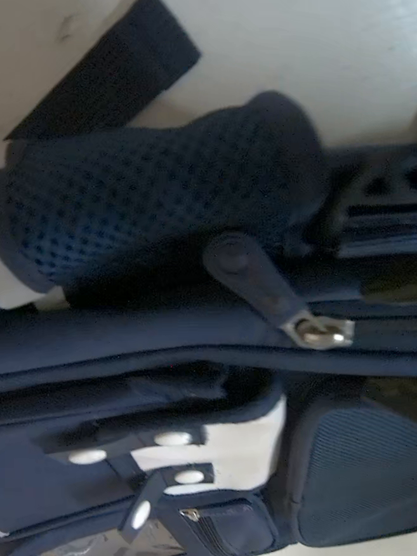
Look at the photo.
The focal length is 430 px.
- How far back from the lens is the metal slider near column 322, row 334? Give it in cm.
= 11.8
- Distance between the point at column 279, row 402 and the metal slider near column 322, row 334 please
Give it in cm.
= 4.1
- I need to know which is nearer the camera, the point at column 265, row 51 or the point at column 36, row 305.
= point at column 36, row 305
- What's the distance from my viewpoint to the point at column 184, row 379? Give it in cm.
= 13.5
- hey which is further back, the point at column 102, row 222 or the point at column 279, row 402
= point at column 279, row 402
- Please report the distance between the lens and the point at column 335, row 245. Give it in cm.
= 12.3
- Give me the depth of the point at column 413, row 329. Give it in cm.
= 12.7
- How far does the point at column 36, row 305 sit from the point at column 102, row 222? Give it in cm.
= 3.8
